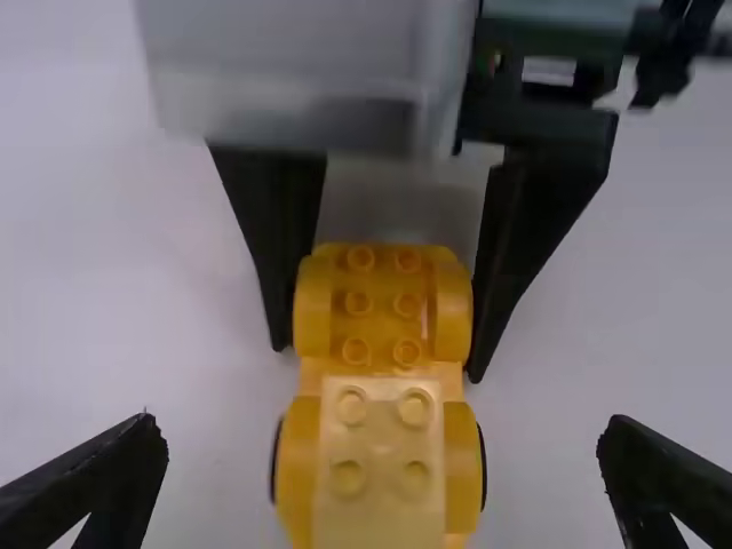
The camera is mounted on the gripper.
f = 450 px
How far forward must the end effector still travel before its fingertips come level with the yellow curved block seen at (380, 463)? about 0.6 inches
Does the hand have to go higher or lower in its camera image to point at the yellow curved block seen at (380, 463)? down
